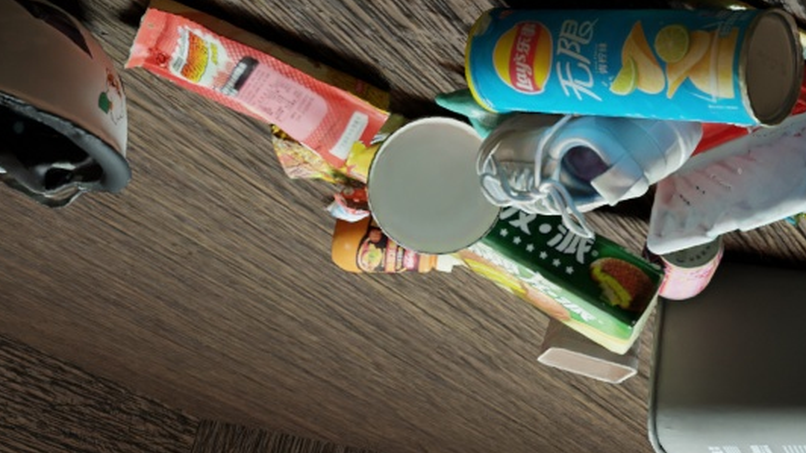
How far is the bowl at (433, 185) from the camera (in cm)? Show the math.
Edges: (434, 116), (433, 254)
Actual span parallel to the image plane ≈ 11.6 cm
Span in pixels = sqrt((434 - 433)^2 + (254 - 116)^2) = 138 px
Focal length ≈ 1390 px
Depth = focal length * actual span / span in pixels = 1390 * 11.6 / 138 = 116.8 cm
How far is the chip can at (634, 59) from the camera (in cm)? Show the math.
Edges: (465, 66), (804, 66)
Actual span parallel to the image plane ≈ 21.2 cm
Span in pixels = 804 - 465 = 339 px
Depth = focal length * actual span / span in pixels = 1390 * 21.2 / 339 = 86.9 cm
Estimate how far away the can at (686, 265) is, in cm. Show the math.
Edges: (656, 257), (722, 257)
Actual span parallel to the image plane ≈ 5.8 cm
Span in pixels = 722 - 656 = 66 px
Depth = focal length * actual span / span in pixels = 1390 * 5.8 / 66 = 122.2 cm
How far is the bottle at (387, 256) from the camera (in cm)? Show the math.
Edges: (332, 261), (458, 259)
Actual span parallel to the image plane ≈ 13.5 cm
Span in pixels = sqrt((458 - 332)^2 + (261 - 259)^2) = 126 px
Depth = focal length * actual span / span in pixels = 1390 * 13.5 / 126 = 148.9 cm
